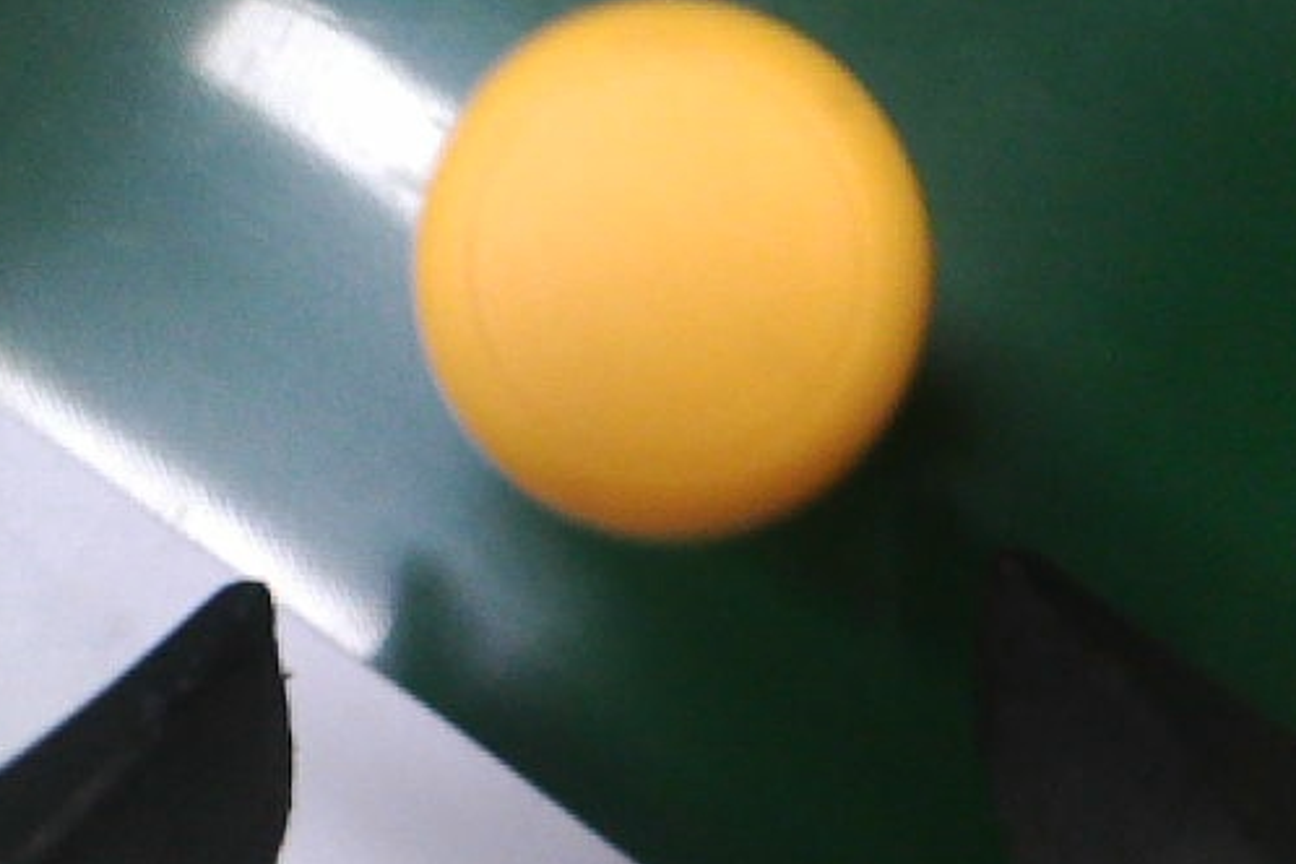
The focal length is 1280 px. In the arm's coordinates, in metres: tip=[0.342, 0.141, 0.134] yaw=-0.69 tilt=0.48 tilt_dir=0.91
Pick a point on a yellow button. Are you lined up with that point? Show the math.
Yellow button: at (672, 240)
Spot straight below the gripper: (652, 612)
Offset right in the picture ≈ 0.002 m
Offset up in the picture ≈ 0.034 m
Picture right, in the arm's axes = (cos(yaw), sin(yaw)) = (cos(-0.69), sin(-0.69)) = (0.771, -0.637)
Picture up, in the arm's axes = (-sin(yaw), cos(yaw)) = (0.637, 0.771)
Move = offset right × picture right + offset up × picture up = 0.002 × (0.771, -0.637) + 0.034 × (0.637, 0.771) = (0.023, 0.025) m
New position = tip + move = (0.342, 0.141) + (0.023, 0.025) = (0.365, 0.166) m
Length of the move = √(0.023² + 0.025²) = 0.034 m
Lined up (within 0.02 m)? 0.034 ≥ 0.02, so no
